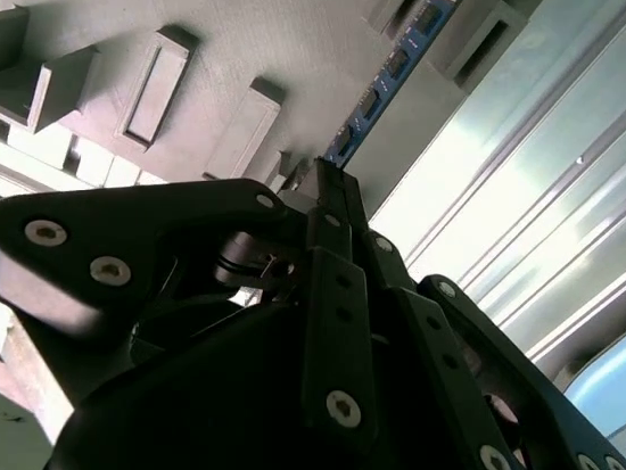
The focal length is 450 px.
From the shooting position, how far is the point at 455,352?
0.092 m

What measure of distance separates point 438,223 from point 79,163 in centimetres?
20.7

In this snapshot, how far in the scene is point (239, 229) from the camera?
4.20 inches

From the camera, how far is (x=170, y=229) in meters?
0.091

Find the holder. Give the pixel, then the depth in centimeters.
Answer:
[248, 126], 21.6 centimeters

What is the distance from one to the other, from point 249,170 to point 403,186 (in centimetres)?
8.3

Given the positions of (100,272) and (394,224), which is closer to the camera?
(100,272)

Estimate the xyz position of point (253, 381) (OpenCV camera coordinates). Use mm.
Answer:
(-10, 23, 72)

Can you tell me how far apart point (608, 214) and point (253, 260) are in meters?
0.228

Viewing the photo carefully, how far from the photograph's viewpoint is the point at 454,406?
0.250 ft

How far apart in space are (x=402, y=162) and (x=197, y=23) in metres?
0.120

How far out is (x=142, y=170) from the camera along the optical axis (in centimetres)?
24.1

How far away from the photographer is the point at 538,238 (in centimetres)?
26.2

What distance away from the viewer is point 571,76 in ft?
0.698

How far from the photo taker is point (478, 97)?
0.719 ft

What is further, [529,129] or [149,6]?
[529,129]

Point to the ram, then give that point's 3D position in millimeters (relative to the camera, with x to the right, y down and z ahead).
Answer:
[390,73], at (27, -57, 157)

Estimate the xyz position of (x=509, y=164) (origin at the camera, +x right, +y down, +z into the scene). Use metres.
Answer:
(0.103, -0.037, 0.238)
